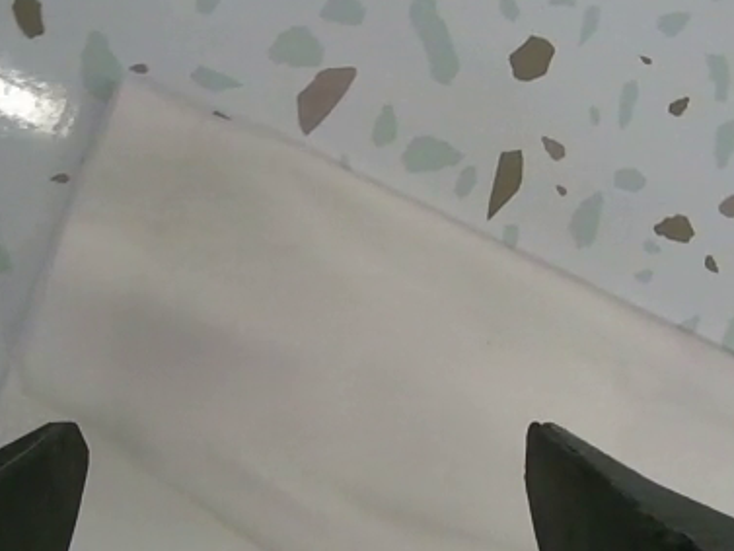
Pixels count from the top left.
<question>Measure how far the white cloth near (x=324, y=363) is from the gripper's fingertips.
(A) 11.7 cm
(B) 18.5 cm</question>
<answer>A</answer>
